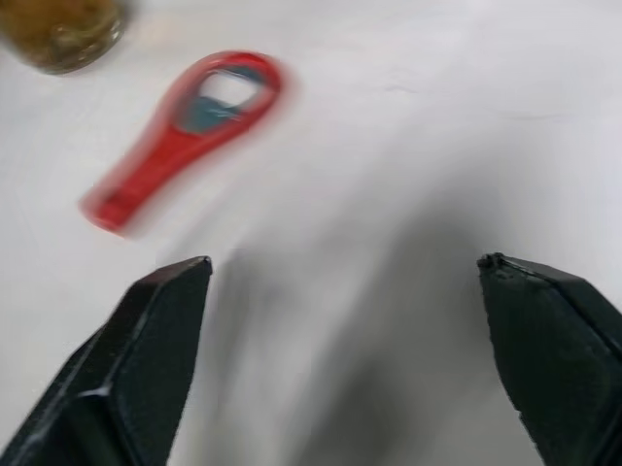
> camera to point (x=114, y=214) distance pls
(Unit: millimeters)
132 mm.
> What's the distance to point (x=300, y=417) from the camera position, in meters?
0.094 m.
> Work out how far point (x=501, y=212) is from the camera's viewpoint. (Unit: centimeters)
10.6 cm.
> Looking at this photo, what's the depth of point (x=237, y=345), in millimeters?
105 mm.
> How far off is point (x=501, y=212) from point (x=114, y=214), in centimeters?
12.3 cm.
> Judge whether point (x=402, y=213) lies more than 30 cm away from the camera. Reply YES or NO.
NO.
